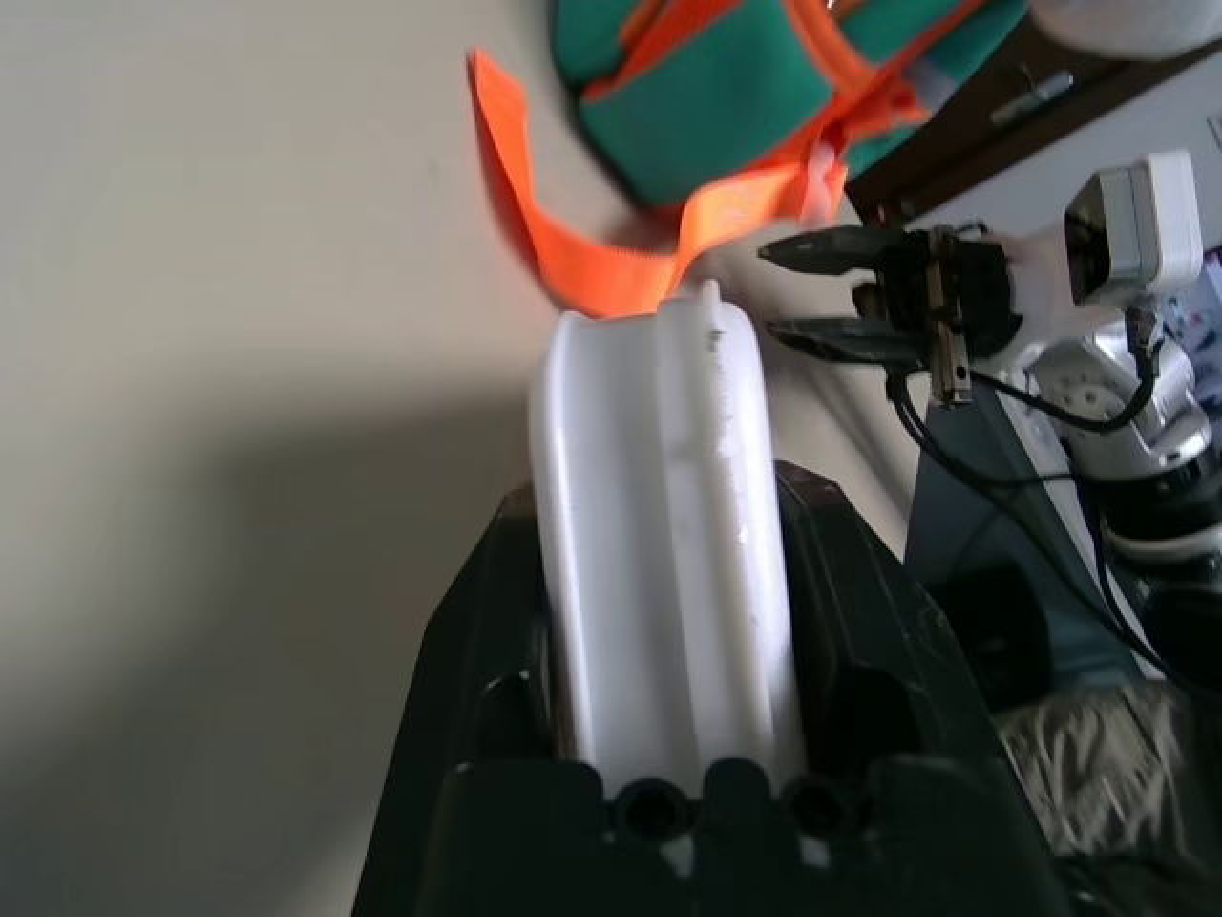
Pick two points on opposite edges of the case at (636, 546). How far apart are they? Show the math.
True size: about 2.7 cm
Edges: (543, 557), (780, 530)
Apparent size = sqrt((780 - 543)^2 + (557 - 530)^2) = 239 px
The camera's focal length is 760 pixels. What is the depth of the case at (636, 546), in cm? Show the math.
Distance = focal length * true size / apparent size = 760 * 2.7 / 239 = 8.6 cm
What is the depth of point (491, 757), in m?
0.072
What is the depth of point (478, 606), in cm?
8.5
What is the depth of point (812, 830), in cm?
6.4
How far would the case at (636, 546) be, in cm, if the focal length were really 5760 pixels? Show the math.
Distance = focal length * true size / apparent size = 5760 * 2.7 / 239 = 65.1 cm
